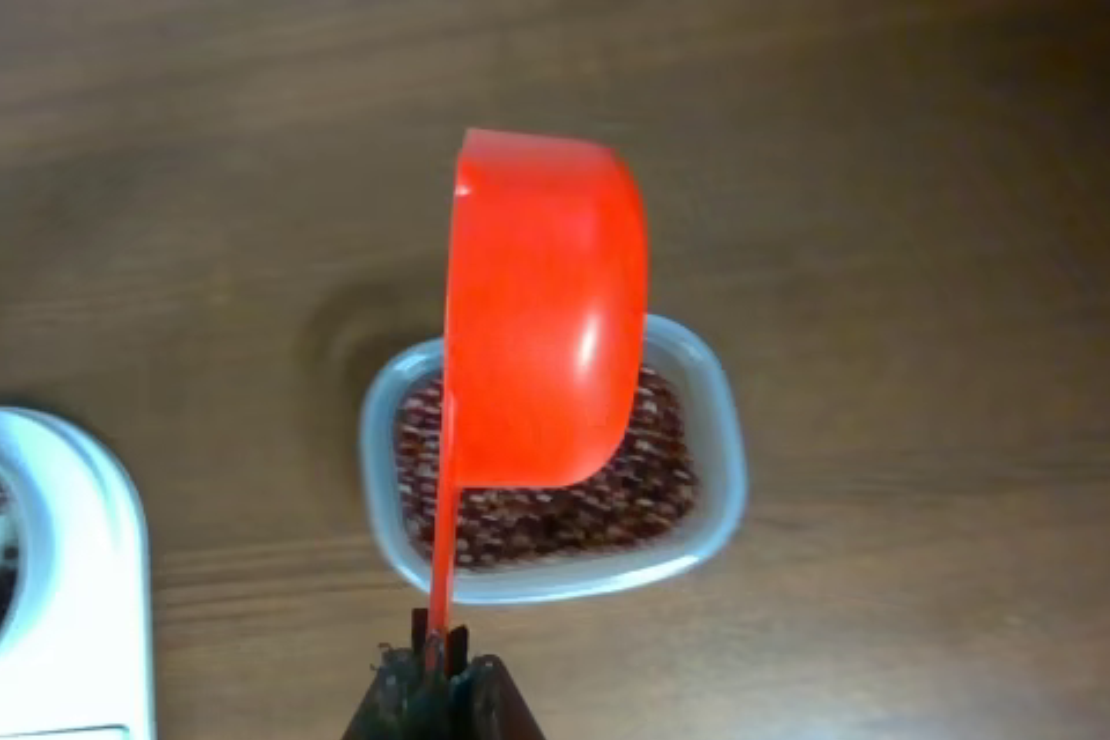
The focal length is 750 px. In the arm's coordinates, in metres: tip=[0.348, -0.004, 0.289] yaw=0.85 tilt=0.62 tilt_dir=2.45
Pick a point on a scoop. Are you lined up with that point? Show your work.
Scoop: pixel (546, 264)
Where the gripper would land if lowered vertically: (469, 603)
Gap right in the picture ≈ 0.011 m
Gap up in the picture ≈ 0.054 m
Picture right, in the arm's axes = (cos(yaw), sin(yaw)) = (cos(0.85), sin(0.85)) = (0.660, 0.751)
Picture up, in the arm's axes = (-sin(yaw), cos(yaw)) = (-0.751, 0.660)
Move = gap right · picture right + gap up · picture up = 0.011 · (0.660, 0.751) + 0.054 · (-0.751, 0.660) = (-0.033, 0.044) m
New position = tip + move = (0.348, -0.004) + (-0.033, 0.044) = (0.315, 0.040) m
Length of the move = √((-0.033)² + 0.044²) = 0.055 m
Lined up (within 0.02 m)? 0.055 ≥ 0.02, so no
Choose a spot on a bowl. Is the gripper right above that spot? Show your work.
Bowl: pixel (526, 581)
Where the gripper would land if lowered vertically: (469, 603)
Gap right in the picture ≈ 0.024 m
Gap up in the picture ≈ 0.009 m
Picture right, in the arm's axes = (cos(yaw), sin(yaw)) = (cos(0.85), sin(0.85)) = (0.660, 0.751)
Picture up, in the arm's axes = (-sin(yaw), cos(yaw)) = (-0.751, 0.660)
Move = gap right · picture right + gap up · picture up = 0.024 · (0.660, 0.751) + 0.009 · (-0.751, 0.660) = (0.009, 0.024) m
New position = tip + move = (0.348, -0.004) + (0.009, 0.024) = (0.357, 0.020) m
Length of the move = √(0.009² + 0.024²) = 0.026 m
Lined up (within 0.02 m)? 0.026 ≥ 0.02, so no
